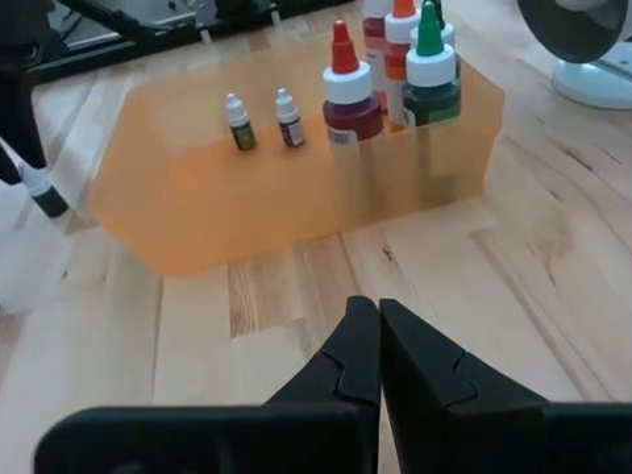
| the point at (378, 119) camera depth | 24.6 cm. |
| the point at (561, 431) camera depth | 3.4 cm. |
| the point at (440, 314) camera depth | 22.7 cm. |
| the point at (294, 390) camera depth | 6.2 cm. |
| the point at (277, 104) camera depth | 35.6 cm. |
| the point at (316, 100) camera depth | 39.6 cm. |
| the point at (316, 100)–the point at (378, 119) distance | 16.4 cm. |
